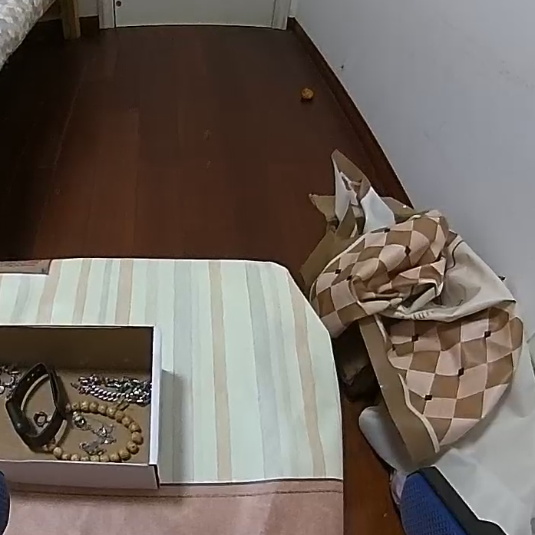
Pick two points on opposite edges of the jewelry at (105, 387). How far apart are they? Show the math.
Physical span ~ 7.1 cm
Opposite edges: (75, 384), (151, 392)
Span in pixels = sqrt((151 - 75)**2 + (392 - 384)**2) = 76 px
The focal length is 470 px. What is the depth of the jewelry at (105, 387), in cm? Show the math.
Depth = focal length * physical span / span in pixels = 470 * 7.1 / 76 = 43.9 cm
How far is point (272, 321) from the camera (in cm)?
47.1
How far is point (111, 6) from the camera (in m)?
1.856
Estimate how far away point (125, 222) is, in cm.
118.2
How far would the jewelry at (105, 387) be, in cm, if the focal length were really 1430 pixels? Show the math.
Depth = focal length * physical span / span in pixels = 1430 * 7.1 / 76 = 133.6 cm
